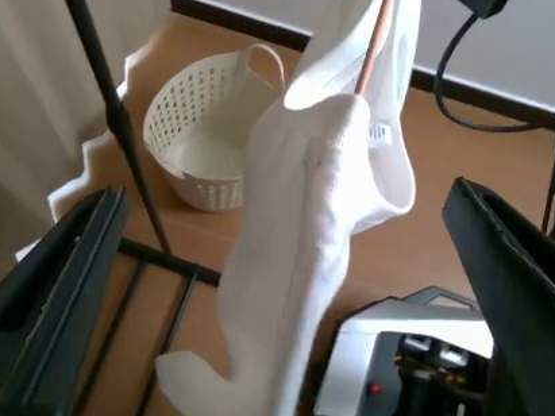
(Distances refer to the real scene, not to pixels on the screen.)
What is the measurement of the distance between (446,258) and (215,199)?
74.2 centimetres

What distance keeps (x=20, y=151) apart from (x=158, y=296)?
0.55 metres

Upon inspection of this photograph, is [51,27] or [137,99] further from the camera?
[137,99]

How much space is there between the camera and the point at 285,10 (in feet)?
4.77

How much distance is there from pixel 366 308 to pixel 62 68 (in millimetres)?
971

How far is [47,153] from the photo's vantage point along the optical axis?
1160 mm

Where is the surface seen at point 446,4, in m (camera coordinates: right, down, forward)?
(0.478, -0.579, 1.261)

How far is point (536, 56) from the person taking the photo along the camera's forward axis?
1.32 metres

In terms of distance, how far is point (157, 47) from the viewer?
5.005ft

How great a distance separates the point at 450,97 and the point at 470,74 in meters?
0.12

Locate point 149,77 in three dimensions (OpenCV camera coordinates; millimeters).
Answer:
(-445, -452, 1481)

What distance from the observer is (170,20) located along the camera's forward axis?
61.87 inches

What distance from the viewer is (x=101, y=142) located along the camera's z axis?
1.41 meters

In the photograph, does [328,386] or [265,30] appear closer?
[328,386]

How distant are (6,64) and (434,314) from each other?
1.14 metres

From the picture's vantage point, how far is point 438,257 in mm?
1380

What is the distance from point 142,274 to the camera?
1.29 m

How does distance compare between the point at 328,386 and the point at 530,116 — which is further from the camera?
the point at 530,116

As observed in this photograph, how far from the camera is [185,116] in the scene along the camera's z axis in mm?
1339

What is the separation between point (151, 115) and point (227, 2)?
1.955 feet

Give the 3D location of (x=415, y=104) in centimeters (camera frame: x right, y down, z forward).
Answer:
(48.7, -36.8, 157.5)
